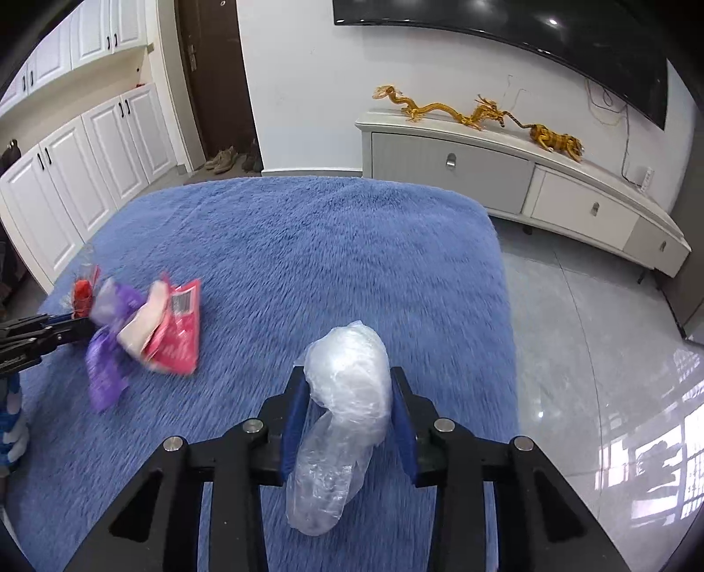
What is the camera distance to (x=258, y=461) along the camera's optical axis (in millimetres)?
63

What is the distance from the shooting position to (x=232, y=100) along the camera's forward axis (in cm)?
146.2

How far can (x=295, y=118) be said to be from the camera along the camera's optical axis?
104.2 cm

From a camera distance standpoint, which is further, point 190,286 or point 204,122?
point 204,122

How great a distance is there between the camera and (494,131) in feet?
2.503

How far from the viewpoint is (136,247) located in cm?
25.1

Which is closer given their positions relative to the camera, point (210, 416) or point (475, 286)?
point (210, 416)

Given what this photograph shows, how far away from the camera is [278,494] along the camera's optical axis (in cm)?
10.2

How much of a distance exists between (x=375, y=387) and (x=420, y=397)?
0.017 meters

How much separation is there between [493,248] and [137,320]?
27.1cm

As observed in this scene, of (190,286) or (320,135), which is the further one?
(320,135)

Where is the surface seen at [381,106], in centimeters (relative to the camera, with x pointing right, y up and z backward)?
(14.6, 85.1, -91.5)

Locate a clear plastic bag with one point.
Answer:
[347, 396]

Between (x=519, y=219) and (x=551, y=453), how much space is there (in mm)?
833

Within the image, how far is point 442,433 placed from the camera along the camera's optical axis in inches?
2.80

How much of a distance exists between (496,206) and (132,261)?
107.2 centimetres

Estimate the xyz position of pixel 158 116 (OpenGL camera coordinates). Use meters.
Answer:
(-1.501, 1.508, -1.344)

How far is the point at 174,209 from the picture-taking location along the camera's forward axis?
29.7 cm
